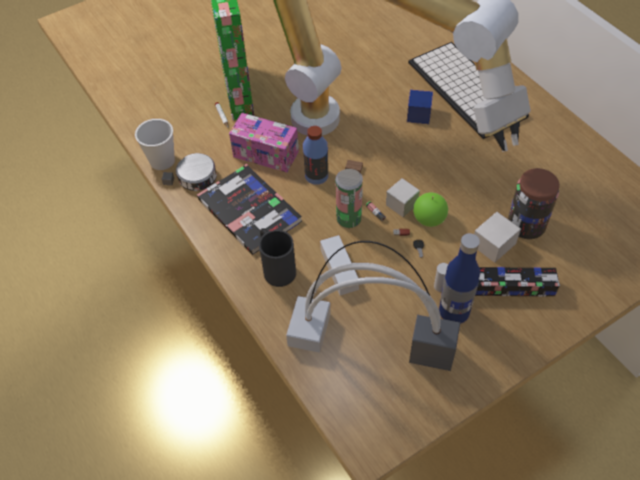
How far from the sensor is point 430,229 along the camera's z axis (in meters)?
1.565

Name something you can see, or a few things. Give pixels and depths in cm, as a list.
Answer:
- block [419,106]: 170.0 cm
- cup [154,136]: 167.6 cm

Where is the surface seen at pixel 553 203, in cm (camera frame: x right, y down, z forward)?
(45.0, -7.0, 145.6)

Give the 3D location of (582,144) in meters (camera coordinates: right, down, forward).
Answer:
(0.587, -0.214, 1.690)

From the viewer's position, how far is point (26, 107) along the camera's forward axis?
270.2 cm

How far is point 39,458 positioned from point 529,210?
54.11 inches

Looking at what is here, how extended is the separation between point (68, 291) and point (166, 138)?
2.592 feet

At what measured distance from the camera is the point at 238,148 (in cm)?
166.3

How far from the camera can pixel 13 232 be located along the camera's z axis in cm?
237.5

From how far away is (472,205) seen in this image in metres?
1.598

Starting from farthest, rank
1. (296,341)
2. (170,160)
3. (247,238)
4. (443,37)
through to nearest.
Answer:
(443,37), (170,160), (247,238), (296,341)

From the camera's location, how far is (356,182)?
147.0 cm

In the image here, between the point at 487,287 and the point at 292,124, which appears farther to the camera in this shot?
the point at 292,124

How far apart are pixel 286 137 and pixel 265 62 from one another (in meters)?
0.345

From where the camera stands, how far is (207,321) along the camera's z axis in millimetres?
2168

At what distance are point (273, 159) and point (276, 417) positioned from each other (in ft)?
2.399

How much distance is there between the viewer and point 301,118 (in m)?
1.713

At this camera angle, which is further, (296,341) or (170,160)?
(170,160)
